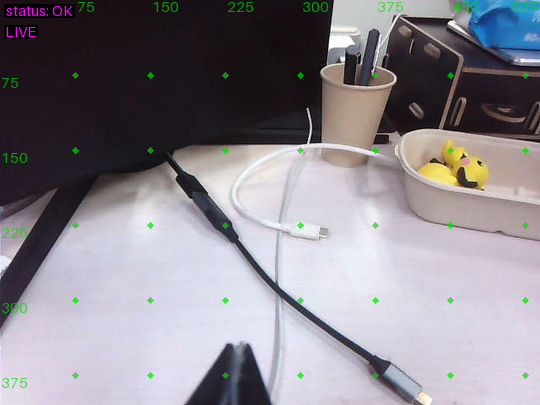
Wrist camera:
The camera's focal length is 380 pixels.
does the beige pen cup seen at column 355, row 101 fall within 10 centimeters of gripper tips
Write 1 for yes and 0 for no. 0
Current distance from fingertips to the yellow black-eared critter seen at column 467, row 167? 30.3 centimeters
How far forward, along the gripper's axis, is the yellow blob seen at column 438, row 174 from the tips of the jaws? 24.2 centimeters
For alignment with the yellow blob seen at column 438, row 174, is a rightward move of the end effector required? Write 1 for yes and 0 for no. 1
